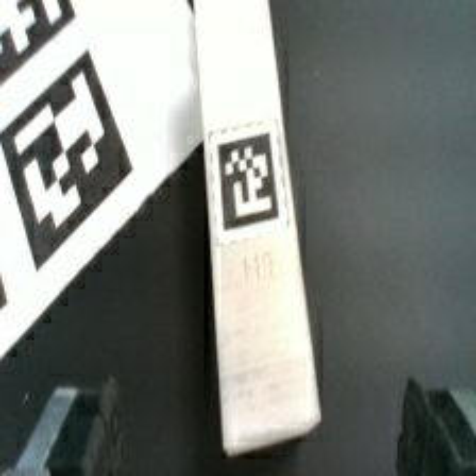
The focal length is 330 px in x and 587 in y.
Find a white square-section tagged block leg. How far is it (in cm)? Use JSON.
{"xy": [268, 389], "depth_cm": 10.5}
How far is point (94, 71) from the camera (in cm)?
16.8
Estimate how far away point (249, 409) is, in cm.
10.4
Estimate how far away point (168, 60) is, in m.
0.169
